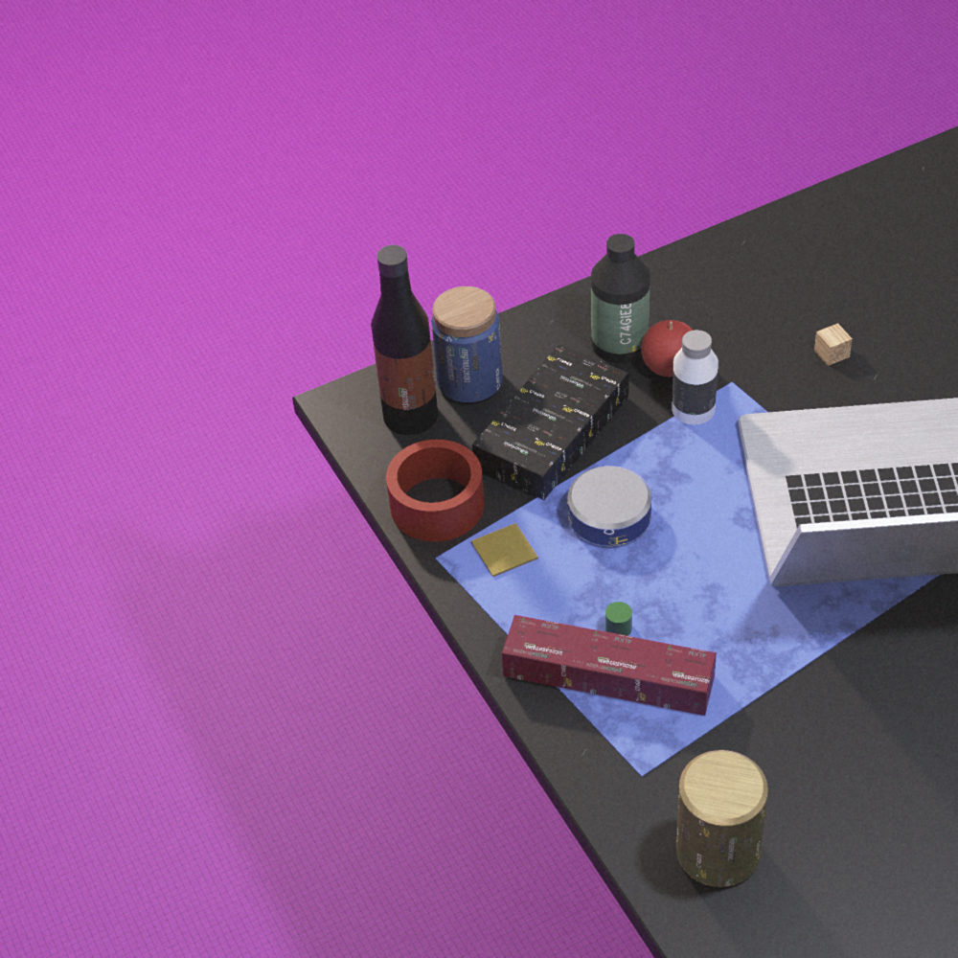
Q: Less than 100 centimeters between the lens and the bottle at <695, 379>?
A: no
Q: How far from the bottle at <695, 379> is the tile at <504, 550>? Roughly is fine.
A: 27 centimeters
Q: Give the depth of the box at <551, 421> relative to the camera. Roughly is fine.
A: 195 centimeters
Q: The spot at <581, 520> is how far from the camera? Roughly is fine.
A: 186 centimeters
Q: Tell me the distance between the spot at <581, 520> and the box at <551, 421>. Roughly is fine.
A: 13 centimeters
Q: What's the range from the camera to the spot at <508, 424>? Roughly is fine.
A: 195 centimeters
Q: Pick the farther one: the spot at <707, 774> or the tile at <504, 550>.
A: the tile at <504, 550>
